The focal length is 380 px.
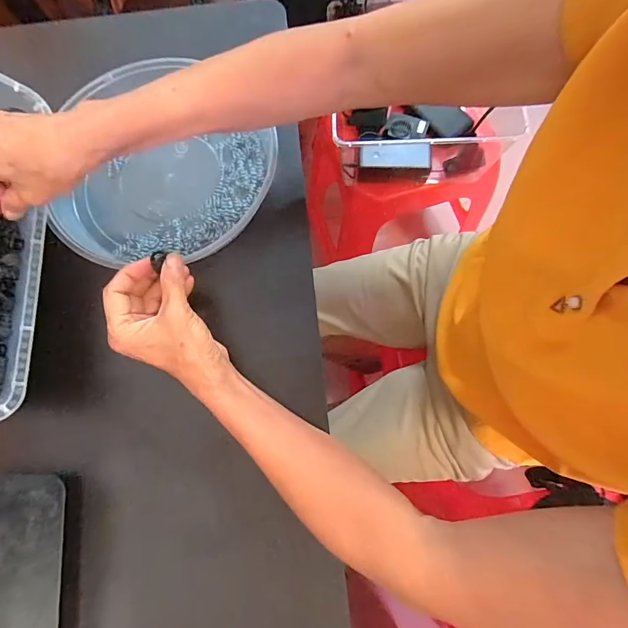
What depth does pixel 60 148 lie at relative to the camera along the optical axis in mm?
269

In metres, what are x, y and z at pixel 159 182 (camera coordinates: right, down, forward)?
(-0.166, -0.141, 0.403)

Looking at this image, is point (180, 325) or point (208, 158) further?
point (208, 158)

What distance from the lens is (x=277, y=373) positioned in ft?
1.597

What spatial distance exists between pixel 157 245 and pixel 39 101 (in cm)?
16.5

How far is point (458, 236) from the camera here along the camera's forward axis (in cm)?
55.0

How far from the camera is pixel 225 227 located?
38.3 cm

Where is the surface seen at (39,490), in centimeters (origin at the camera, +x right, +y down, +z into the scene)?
(-22.3, 14.4, 30.6)

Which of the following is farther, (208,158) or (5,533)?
(208,158)

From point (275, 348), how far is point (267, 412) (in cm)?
20.9

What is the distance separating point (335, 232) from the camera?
1.202m

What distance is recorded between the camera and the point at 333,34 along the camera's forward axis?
28.2cm

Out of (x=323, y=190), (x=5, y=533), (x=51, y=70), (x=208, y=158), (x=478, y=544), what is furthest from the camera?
(x=323, y=190)

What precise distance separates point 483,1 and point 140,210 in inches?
13.37

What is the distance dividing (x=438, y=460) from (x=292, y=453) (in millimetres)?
305

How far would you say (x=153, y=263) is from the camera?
317 mm

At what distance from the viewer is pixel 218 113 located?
296 mm

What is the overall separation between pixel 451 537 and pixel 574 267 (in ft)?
0.634

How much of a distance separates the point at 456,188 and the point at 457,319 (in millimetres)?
398

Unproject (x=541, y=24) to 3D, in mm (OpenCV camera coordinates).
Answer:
(132, -168, 219)

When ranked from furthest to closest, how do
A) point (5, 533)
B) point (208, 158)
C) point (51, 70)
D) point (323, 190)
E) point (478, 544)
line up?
1. point (323, 190)
2. point (51, 70)
3. point (208, 158)
4. point (5, 533)
5. point (478, 544)

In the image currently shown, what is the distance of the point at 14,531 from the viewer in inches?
11.12
